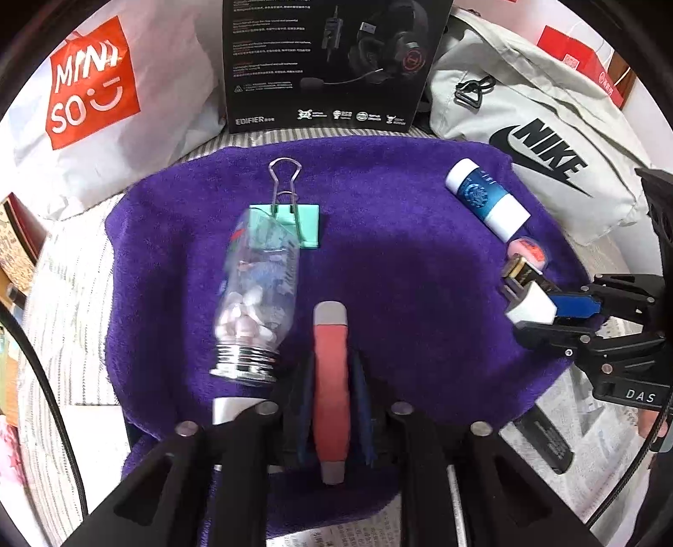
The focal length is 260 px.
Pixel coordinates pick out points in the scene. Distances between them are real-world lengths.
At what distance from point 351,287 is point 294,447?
0.325 ft

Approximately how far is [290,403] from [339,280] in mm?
84

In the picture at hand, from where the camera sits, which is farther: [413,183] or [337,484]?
[413,183]

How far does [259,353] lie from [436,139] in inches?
8.89

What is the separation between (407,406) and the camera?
0.241ft

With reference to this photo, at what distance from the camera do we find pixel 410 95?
9.19 inches

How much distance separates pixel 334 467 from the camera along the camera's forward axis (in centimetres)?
8.7

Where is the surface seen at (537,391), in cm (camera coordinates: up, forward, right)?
(-6.9, 11.1, 12.4)

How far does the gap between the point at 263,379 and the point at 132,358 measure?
0.062 m

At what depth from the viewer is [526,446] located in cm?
10.8

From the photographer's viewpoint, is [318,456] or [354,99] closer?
[318,456]

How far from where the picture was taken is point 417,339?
0.137m

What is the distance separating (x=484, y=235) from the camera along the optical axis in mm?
191

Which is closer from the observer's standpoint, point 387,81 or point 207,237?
point 207,237

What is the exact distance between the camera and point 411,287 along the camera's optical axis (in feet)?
0.506

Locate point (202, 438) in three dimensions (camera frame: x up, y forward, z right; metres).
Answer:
(-0.048, 0.058, -0.040)

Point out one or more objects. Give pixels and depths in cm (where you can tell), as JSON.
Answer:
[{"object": "purple towel", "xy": [405, 236], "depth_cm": 17.6}, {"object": "black headphone box", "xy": [333, 62]}, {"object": "Miniso bag", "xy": [96, 100]}, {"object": "clear pill bottle", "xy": [257, 295]}, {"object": "grey Nike bag", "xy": [537, 138]}, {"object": "green binder clip", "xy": [295, 219], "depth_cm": 14.8}]

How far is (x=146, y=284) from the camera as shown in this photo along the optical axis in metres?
0.112
